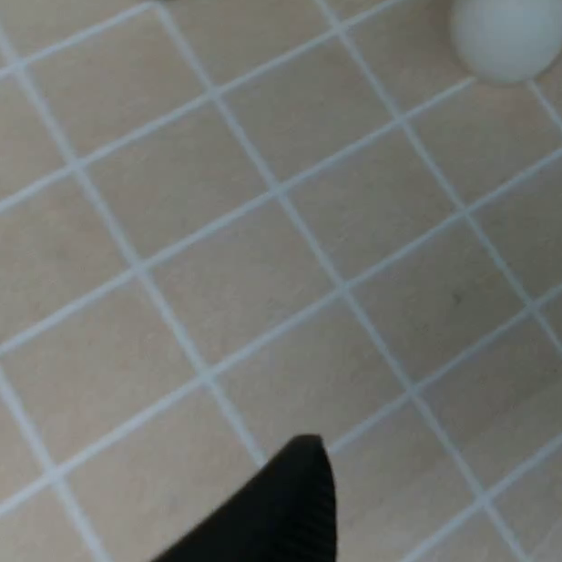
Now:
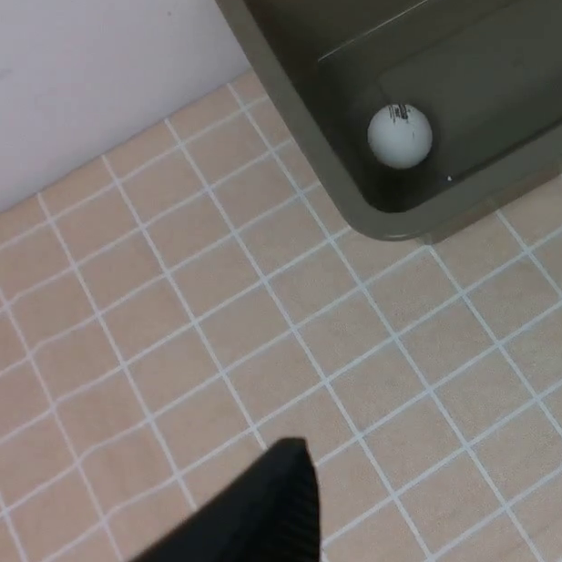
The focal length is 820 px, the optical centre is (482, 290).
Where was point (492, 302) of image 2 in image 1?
[266, 116]
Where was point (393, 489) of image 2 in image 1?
[60, 456]
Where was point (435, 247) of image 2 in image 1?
[169, 6]
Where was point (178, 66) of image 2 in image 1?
out of view
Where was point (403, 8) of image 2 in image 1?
out of view
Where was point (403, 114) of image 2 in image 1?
out of view
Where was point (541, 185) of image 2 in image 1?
out of view
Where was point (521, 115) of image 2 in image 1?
out of view
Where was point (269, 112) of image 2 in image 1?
out of view
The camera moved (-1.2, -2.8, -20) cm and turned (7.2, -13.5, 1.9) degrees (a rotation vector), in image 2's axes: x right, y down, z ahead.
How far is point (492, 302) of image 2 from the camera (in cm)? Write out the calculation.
In image 1: (266, 116)
Lens distortion: small
Corrected for the turn = (266, 116) rotated by (-7.2, 13.5, -1.9) degrees = (463, 230)
Parallax in y = 230 - 302 = -72 px
Pixels from centre = 230 - 290 = -60 px
Depth = (focal length × move down - pixels from centre × move ahead) / parallax = (820 × (-2.8) - (-60) × (-20)) / (-72) = (-2296 - 1200) / (-72) = -3496 / (-72) = 48.6 cm
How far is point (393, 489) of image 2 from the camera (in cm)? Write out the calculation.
In image 1: (60, 456)
Lens distortion: small
Corrected for the turn = (60, 456) rotated by (-7.2, 13.5, -1.9) degrees = (279, 558)
Parallax in x = 279 - 393 = -114 px
Pixels from centre = 279 - 482 = -203 px
Depth = (focal length × move right - pixels from centre × move ahead) / parallax = (820 × (-1.2) - (-203) × (-20)) / (-114) = (-984 - 4060) / (-114) = -5044 / (-114) = 44.2 cm
